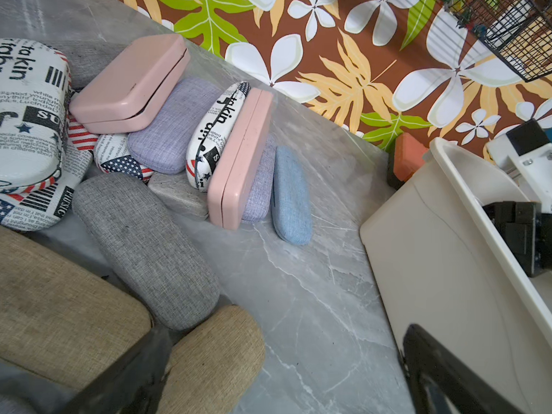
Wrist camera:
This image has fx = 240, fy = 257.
Input: Which lies at a shorter distance from the camera: the bench at (315, 288) or the surface at (138, 397)? Tell me briefly.
Output: The surface at (138, 397) sits closer.
Input: Of the tan case at (214, 348) and the surface at (402, 273), which one is farther from the camera? Tell me briefly.
Output: The surface at (402, 273), it's more distant.
Input: From where this photo was taken, how far away is the surface at (311, 365)? Roughly is fine. Tell me briefly.
Output: 26 centimeters.
Input: If you measured from the camera, would the surface at (58, 152) or the surface at (357, 314) be closer? Tell me briefly.
Output: It's the surface at (58, 152).
